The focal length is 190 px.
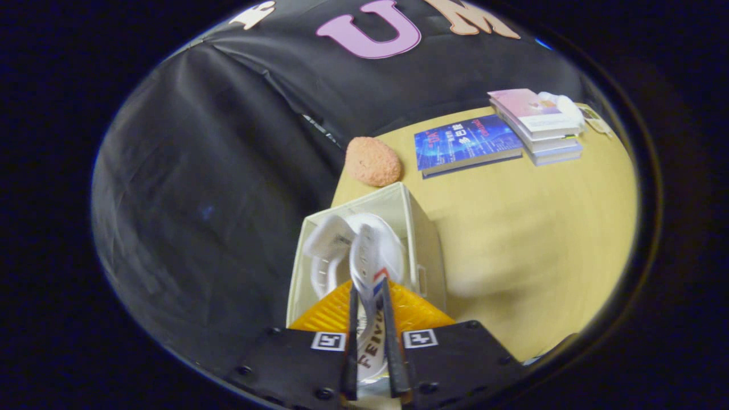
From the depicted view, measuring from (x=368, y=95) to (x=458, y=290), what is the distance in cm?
76.6

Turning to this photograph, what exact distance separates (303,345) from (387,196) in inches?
8.79

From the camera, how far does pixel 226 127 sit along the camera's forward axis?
1.368ft

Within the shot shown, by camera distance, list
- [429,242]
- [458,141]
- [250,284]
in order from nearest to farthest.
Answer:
1. [429,242]
2. [458,141]
3. [250,284]

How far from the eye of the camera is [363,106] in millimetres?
648

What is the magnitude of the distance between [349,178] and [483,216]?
44.8 centimetres

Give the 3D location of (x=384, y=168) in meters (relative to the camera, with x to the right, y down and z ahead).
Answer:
(0.038, -0.124, 0.446)

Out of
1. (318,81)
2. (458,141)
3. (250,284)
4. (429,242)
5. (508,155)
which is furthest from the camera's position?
(318,81)

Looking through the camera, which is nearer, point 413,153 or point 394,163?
point 394,163

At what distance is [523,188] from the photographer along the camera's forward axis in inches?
11.10

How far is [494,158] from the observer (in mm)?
341

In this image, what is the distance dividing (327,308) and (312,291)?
0.675 ft

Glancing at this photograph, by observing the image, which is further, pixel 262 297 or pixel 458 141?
pixel 262 297

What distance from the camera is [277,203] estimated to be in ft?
1.929

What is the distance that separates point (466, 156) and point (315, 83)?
2.098 feet

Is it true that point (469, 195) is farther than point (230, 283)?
No

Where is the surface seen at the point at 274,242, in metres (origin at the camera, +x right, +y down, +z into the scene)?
(-0.309, 0.113, 0.553)

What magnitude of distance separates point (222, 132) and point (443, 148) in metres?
0.663

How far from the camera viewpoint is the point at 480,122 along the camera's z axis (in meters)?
0.388

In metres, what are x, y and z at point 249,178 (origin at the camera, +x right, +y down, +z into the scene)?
(-0.383, -0.124, 0.503)

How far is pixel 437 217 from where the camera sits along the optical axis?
1.198 ft

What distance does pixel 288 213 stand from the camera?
622 millimetres

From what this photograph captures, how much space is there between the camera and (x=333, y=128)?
0.761 m
